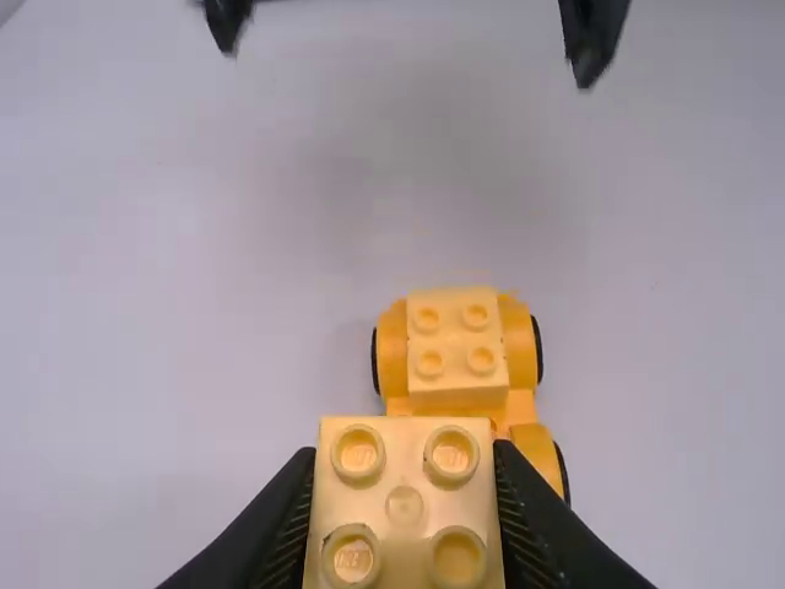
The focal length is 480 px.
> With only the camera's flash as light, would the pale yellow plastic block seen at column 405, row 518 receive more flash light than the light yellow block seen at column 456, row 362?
Yes
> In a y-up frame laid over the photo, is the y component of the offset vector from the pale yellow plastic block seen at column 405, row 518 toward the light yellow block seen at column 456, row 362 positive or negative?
Positive
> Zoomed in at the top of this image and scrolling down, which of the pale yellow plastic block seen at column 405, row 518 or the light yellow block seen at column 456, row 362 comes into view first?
The light yellow block
